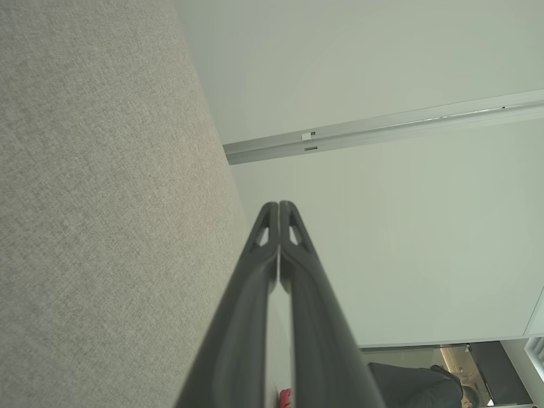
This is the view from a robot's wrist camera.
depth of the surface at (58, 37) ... 15.6cm
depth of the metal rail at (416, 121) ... 65.3cm
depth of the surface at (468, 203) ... 75.6cm
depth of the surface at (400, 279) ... 94.9cm
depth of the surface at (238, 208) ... 44.6cm
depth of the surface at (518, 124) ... 62.4cm
